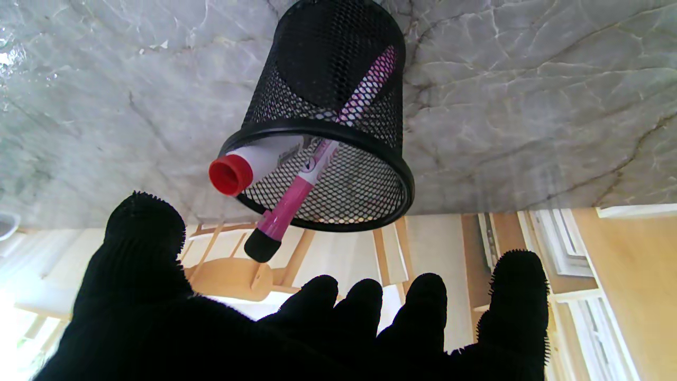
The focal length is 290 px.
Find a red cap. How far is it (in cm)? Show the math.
Location: (231, 176)
Endpoints: (218, 158), (243, 189)
Size in the image = √((243 − 218)² + (189 − 158)²) = 40 px
Actual size ≈ 1.4 cm
Depth = focal length × actual size ÷ size in the image = 290 × 1.4 ÷ 40 = 10.2 cm
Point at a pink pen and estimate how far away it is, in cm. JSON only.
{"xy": [264, 241], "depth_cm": 15.3}
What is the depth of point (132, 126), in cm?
27.3
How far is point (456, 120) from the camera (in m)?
0.215
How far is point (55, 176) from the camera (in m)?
0.400
